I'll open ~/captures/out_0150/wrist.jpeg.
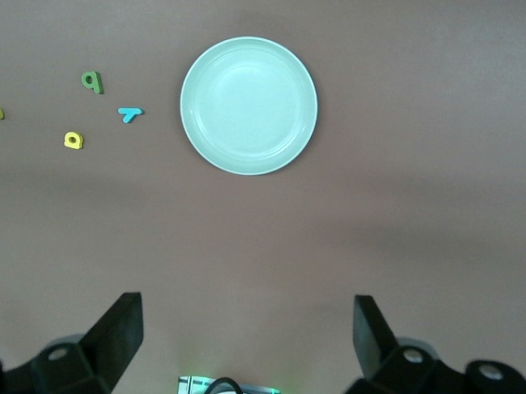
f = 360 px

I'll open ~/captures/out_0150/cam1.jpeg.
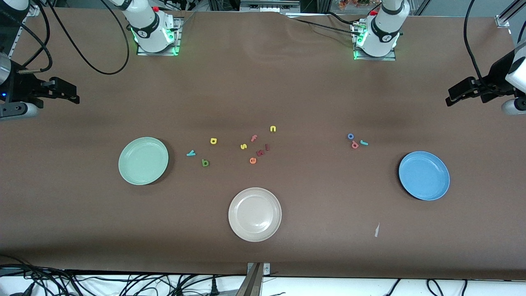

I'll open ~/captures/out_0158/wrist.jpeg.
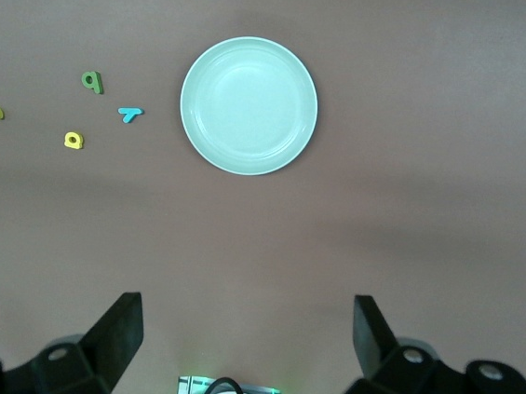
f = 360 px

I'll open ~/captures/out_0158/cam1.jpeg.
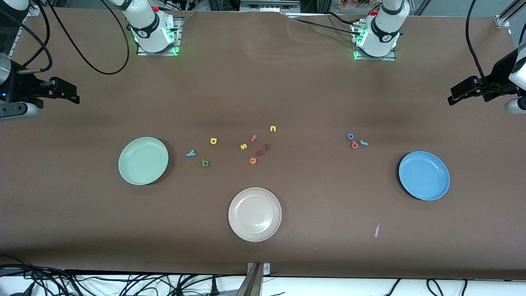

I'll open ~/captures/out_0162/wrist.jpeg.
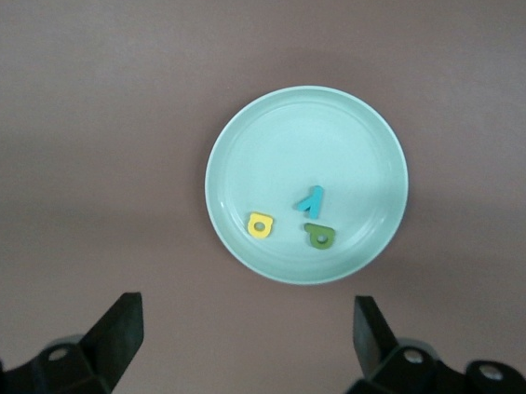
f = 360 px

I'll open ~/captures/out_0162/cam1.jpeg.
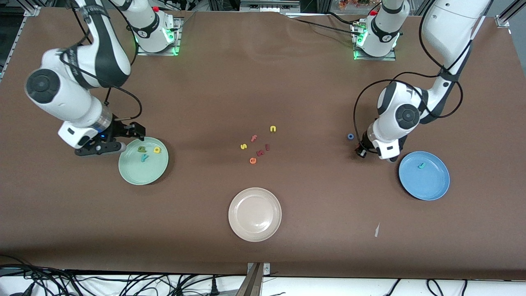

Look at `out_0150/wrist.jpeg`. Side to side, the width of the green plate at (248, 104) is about 7.9in.
